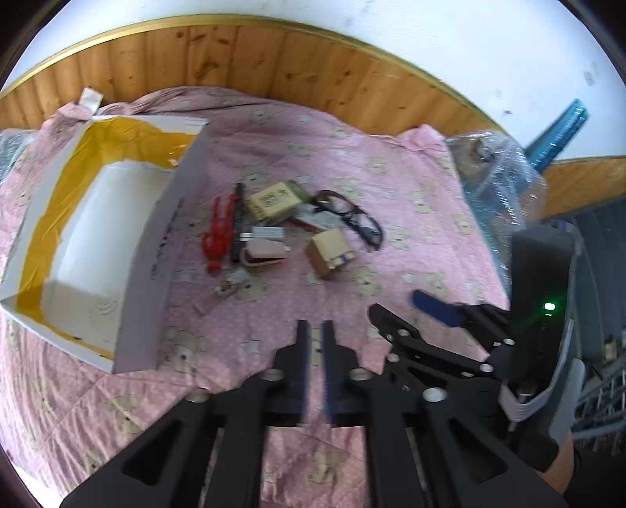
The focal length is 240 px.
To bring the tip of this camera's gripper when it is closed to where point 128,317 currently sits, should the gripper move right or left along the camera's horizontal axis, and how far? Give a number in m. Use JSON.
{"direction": "left", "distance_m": 0.158}

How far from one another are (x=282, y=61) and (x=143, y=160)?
1.043 ft

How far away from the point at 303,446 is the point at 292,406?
0.26 m

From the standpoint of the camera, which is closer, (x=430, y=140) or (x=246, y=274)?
(x=246, y=274)

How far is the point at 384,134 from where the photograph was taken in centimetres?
54.5

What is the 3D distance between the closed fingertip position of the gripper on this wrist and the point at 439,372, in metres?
0.08

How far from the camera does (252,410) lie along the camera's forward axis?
0.206 feet

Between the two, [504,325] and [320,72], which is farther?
[320,72]

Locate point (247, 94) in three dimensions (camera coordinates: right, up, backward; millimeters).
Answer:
(-138, 360, -402)

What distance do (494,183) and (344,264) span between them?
0.59 meters

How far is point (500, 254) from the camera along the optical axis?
55.0cm

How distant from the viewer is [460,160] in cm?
52.3

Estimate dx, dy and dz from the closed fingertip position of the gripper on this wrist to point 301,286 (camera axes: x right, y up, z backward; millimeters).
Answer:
(-17, 4, -208)

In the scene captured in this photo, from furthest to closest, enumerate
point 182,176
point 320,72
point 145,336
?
point 320,72
point 182,176
point 145,336

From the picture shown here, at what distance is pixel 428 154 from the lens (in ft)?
1.77

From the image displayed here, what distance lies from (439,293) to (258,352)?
346 mm

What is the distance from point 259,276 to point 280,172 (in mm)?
198

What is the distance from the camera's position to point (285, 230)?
0.37 m

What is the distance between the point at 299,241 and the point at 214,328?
17.8 cm

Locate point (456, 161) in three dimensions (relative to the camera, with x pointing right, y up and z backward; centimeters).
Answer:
(39.4, 28.5, -53.2)

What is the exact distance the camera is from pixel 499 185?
0.54m

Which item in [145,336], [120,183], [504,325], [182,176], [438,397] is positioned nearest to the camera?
[438,397]

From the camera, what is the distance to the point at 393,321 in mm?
165

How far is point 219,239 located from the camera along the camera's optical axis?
31.4 centimetres

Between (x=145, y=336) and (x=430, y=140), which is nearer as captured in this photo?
(x=145, y=336)

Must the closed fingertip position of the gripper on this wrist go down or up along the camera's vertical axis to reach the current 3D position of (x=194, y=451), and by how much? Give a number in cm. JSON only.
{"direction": "down", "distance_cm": 1.7}

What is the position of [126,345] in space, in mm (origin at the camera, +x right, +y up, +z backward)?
(-161, -70, -153)
